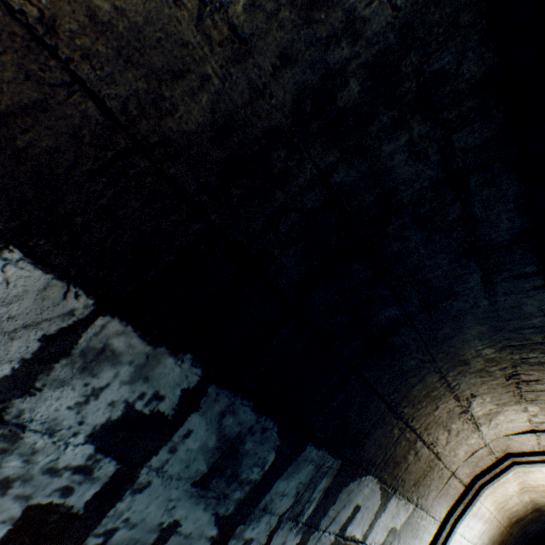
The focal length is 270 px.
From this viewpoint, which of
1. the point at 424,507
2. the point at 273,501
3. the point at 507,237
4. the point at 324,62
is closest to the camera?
the point at 324,62

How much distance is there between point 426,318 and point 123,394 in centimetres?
118

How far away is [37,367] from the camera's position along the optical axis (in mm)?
634

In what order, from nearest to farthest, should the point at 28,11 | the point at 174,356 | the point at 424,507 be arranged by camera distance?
1. the point at 28,11
2. the point at 174,356
3. the point at 424,507

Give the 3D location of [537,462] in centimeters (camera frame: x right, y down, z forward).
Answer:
(202, 145, 208)

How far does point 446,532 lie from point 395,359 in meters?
1.99

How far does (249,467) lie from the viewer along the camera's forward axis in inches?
40.3

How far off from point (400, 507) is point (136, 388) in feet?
6.30

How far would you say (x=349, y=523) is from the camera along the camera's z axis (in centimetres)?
146

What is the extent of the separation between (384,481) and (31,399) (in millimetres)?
1758

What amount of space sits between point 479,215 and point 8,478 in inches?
58.8

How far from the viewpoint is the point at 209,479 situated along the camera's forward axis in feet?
3.09

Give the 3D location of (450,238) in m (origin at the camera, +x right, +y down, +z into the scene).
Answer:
(0.63, -0.12, 0.96)

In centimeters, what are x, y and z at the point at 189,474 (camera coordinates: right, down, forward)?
(-27, 67, 90)

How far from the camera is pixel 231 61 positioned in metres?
0.63

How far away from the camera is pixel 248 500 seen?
105 cm

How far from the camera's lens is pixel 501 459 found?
2143mm

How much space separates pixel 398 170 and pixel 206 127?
564mm

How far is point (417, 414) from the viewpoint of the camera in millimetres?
1522

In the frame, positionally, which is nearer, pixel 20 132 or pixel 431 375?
pixel 20 132

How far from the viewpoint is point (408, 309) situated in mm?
1146

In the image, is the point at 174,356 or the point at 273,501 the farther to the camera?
the point at 273,501
